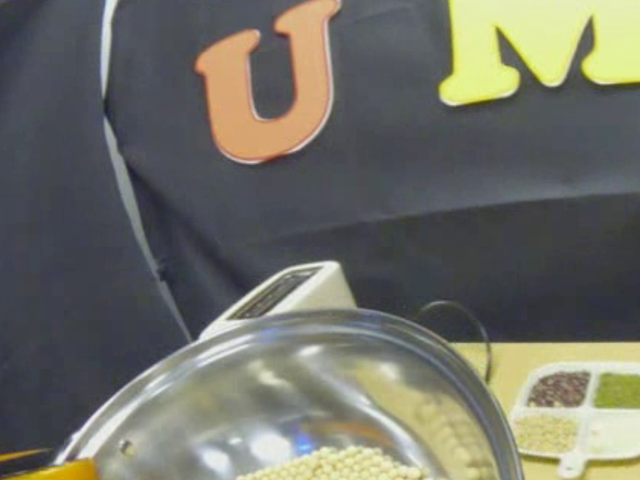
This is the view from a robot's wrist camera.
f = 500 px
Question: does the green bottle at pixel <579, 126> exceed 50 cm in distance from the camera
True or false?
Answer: Not found

Question: Need to know if the spot at pixel <598, 371> is further from the camera than the spot at pixel <364, 416>. True or false?
Answer: True

Question: Which one is closer up, the spot at pixel <552, 160> or the spot at pixel <505, 334>?
Answer: The spot at pixel <552, 160>

Question: Give the pixel coordinates of the steel pot.
Answer: <211, 424>

